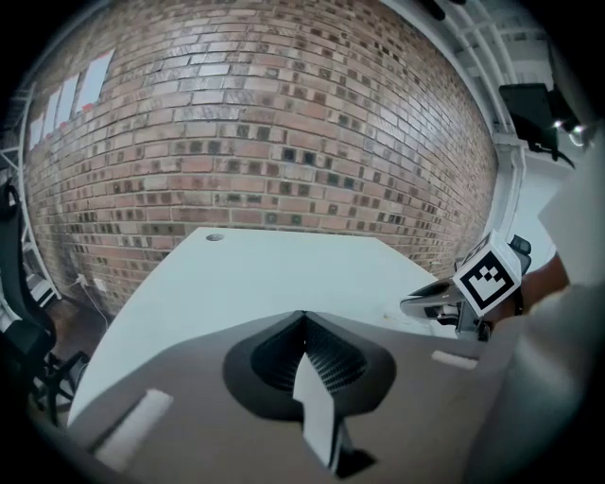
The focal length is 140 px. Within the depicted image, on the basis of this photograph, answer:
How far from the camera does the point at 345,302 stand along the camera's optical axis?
25.0 centimetres

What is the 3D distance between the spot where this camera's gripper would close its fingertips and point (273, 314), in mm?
125

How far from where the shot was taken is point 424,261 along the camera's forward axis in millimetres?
971

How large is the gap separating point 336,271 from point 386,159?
1.912 feet

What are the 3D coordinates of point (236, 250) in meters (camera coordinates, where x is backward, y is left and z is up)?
(-0.367, 0.175, -0.024)

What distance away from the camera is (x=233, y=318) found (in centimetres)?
18.4

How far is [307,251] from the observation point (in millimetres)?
425

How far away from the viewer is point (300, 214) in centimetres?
55.9

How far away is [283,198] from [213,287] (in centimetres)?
39.0

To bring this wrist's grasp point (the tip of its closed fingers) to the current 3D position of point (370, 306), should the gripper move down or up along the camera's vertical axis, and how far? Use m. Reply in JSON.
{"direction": "down", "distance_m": 0.074}

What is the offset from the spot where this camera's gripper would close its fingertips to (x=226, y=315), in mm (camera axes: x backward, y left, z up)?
(-75, 120, -58)

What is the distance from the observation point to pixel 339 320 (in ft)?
0.292

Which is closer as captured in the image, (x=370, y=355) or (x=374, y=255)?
(x=370, y=355)

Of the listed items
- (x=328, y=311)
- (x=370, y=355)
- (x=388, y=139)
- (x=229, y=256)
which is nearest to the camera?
(x=370, y=355)

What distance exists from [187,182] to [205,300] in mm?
437

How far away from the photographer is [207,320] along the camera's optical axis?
168mm

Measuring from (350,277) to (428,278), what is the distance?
30.2 centimetres

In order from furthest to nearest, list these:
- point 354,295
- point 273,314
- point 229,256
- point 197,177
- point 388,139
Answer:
point 388,139 > point 197,177 > point 229,256 > point 354,295 > point 273,314

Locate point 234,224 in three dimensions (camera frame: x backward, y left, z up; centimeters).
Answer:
(-51.0, 25.1, 6.4)

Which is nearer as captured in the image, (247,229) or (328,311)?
(328,311)

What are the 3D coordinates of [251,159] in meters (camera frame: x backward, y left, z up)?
(-0.434, 0.168, 0.281)

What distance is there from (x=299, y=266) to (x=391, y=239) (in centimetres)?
67.7

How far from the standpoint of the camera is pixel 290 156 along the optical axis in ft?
1.514

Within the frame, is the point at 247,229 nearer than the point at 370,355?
No

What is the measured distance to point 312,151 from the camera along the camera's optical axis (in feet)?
1.543

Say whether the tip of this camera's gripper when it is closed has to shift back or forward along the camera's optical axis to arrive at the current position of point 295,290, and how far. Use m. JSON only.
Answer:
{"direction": "forward", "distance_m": 0.154}

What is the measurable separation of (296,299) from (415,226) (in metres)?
0.929
